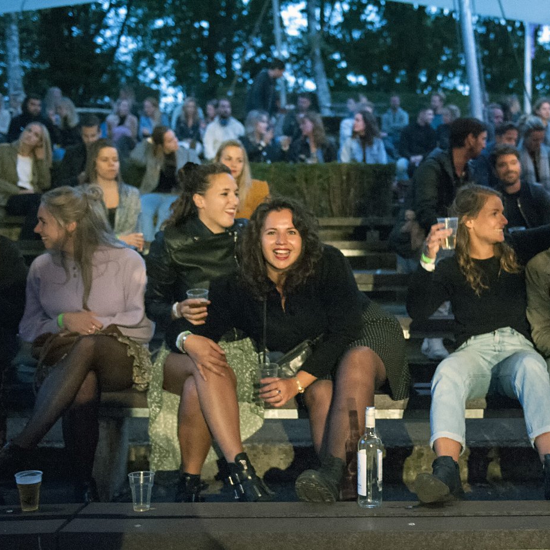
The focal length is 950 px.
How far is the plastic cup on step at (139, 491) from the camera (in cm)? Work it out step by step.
Endpoints: (141, 471), (141, 511)
Real size ≈ 16.0 cm
Size in pixels = 511 - 471 = 40 px
Distance from the camera = focal length * real size / size in pixels = 950 * 16.0 / 40 = 380.0 cm
